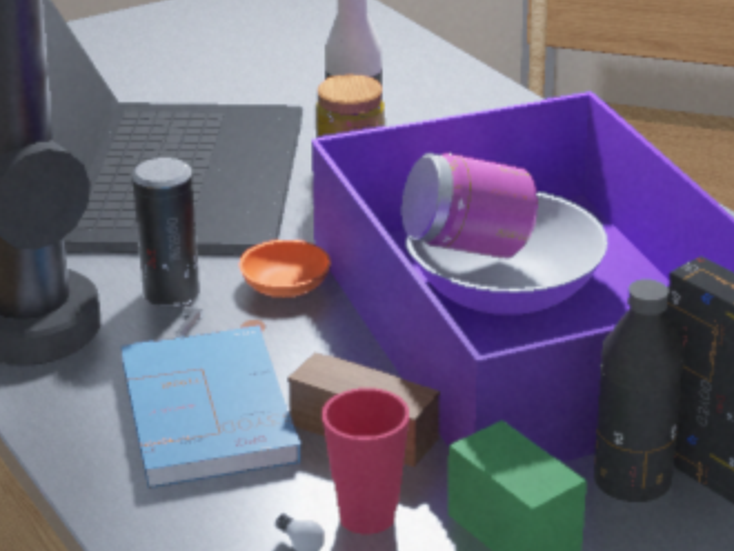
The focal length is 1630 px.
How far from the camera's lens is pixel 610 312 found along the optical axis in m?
1.513

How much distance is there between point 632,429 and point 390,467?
18.9 cm

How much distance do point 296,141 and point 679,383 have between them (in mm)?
686

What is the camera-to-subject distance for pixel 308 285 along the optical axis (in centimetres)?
152.6

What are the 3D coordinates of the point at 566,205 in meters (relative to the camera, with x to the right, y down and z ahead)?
(0.193, -0.068, 1.574)

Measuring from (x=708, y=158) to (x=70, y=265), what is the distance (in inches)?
55.29

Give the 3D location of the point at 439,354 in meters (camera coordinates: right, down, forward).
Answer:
(0.059, 0.064, 1.325)

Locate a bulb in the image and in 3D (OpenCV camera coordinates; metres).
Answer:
(303, 534), at (-0.046, 0.192, 1.225)

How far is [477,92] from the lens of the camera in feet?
6.339

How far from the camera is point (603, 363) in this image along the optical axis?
4.083ft

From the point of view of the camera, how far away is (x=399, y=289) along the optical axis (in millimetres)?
1393

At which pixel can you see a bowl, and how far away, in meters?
[285,267], 1.586 meters

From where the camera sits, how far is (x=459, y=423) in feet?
4.299

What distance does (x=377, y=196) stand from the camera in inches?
63.67

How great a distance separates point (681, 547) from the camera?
1.237m

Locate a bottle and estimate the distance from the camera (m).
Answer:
[639, 398], 1.231 m
